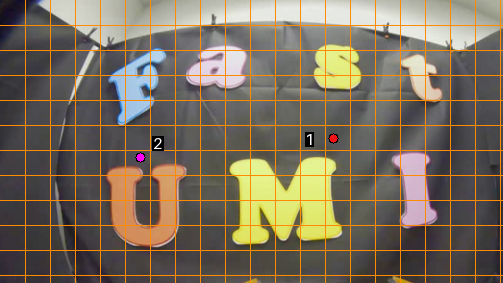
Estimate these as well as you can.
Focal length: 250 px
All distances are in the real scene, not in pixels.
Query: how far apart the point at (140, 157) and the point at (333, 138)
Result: About 68.5cm.
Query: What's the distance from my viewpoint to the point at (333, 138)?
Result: About 81.2cm.
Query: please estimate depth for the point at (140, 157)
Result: About 81.9cm.
